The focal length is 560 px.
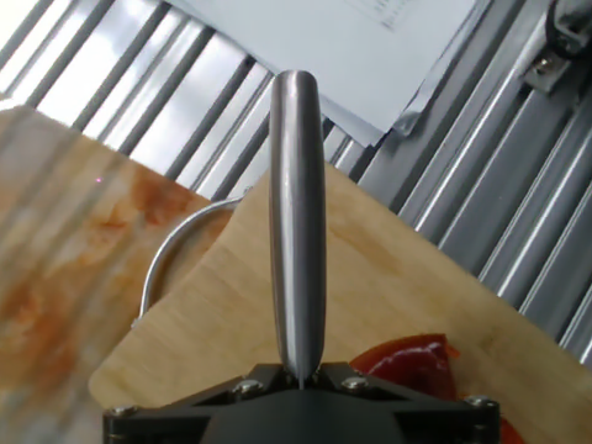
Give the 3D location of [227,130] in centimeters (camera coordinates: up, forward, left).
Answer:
(7.1, 43.3, 5.3)

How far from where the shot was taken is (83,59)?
0.44 m

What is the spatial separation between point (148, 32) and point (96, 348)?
0.798 feet

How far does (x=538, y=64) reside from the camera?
1.432ft

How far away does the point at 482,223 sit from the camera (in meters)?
0.43

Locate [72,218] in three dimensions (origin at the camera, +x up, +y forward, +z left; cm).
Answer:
(0.2, 42.0, 16.6)

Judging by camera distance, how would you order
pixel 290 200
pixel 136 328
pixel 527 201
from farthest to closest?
pixel 527 201, pixel 136 328, pixel 290 200

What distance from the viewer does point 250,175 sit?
429mm

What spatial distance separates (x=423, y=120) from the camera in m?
0.44

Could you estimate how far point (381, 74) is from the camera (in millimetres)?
432

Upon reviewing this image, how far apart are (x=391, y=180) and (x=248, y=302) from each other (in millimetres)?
144

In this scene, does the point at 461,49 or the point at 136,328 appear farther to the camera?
the point at 461,49

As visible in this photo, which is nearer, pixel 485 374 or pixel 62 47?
pixel 485 374

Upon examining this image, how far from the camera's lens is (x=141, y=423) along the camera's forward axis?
11.4cm

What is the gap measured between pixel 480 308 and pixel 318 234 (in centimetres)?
28.5

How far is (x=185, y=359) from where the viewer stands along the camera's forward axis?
0.39 metres

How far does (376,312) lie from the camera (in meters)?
0.40

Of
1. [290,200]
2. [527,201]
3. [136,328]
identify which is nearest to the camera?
[290,200]

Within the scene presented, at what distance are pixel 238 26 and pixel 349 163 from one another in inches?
5.39

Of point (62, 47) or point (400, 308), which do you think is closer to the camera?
point (400, 308)

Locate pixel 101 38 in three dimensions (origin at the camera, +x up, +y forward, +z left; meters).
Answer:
(0.143, 0.439, 0.151)

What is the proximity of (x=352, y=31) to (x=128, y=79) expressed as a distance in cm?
17.8

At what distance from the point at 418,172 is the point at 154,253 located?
0.692ft
